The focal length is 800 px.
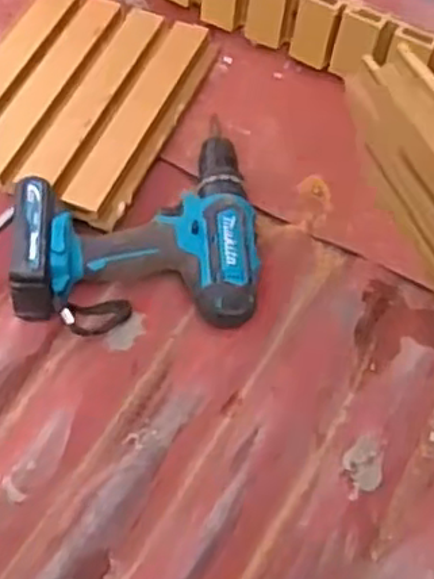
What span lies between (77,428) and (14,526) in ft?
0.297

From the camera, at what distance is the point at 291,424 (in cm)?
64.9

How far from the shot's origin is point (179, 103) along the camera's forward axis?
79.5 cm

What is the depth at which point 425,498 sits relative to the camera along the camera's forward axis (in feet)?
2.105

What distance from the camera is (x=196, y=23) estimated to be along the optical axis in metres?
0.826

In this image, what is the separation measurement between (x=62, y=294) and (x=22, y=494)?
16.3 cm

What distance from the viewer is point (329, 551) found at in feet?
1.978

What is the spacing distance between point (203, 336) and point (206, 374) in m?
0.036

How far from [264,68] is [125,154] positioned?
18.7 cm

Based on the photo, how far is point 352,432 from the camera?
663mm

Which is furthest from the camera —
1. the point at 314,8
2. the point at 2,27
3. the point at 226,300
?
the point at 2,27

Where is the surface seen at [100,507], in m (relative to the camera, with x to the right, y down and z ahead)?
(-0.089, 0.168, 0.613)

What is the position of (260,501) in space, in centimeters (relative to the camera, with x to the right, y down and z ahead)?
(3.4, 16.5, 63.2)

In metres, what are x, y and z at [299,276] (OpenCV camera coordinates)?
(0.075, -0.012, 0.739)

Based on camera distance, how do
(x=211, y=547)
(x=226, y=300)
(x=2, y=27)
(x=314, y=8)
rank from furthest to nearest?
(x=2, y=27)
(x=314, y=8)
(x=226, y=300)
(x=211, y=547)

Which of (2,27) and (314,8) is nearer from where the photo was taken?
(314,8)

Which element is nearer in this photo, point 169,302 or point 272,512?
point 272,512

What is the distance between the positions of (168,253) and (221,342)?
0.293 feet

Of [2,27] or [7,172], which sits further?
[2,27]

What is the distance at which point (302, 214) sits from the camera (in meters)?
0.762

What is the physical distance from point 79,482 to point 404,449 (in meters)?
0.262

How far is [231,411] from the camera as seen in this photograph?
2.206 feet

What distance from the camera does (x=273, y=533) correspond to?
0.622m
